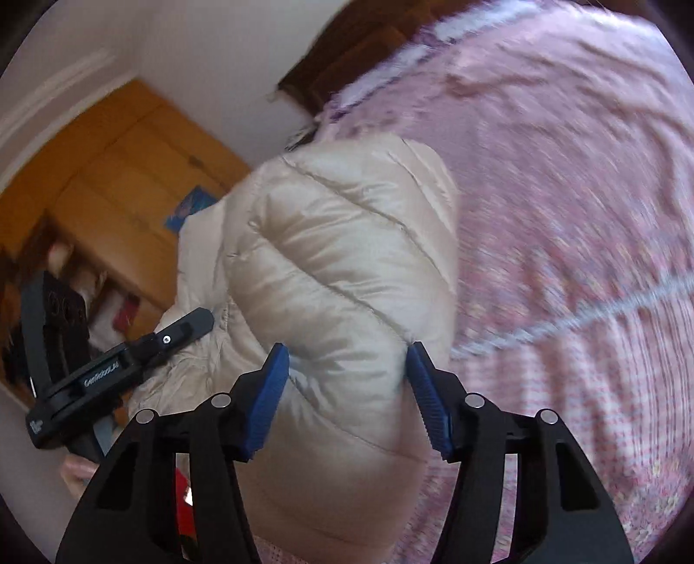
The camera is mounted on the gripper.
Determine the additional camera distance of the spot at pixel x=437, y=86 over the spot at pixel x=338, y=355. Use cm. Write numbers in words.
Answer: forty-two centimetres
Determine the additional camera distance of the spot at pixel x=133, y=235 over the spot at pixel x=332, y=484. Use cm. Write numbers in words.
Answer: one hundred thirty-four centimetres
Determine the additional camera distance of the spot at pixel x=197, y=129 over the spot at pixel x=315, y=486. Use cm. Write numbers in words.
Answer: one hundred eighty-five centimetres
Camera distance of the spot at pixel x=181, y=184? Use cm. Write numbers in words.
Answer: one hundred seventy-eight centimetres
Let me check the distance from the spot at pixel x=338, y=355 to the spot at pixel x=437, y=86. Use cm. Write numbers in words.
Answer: seventy-three centimetres
